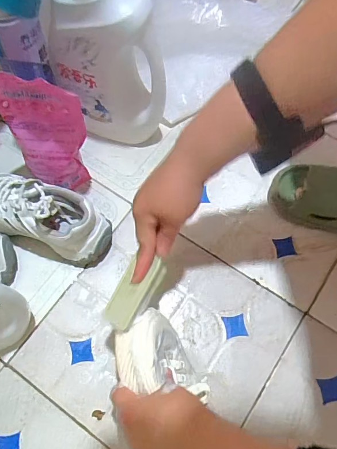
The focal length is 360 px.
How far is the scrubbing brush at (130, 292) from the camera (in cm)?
41.4
